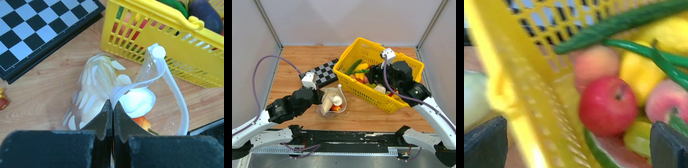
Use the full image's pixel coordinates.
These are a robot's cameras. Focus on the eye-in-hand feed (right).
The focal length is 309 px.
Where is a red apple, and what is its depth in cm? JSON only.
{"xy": [606, 104], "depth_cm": 37.4}
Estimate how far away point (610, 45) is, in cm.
42.7
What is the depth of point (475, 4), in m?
0.285
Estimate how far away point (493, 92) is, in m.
0.241
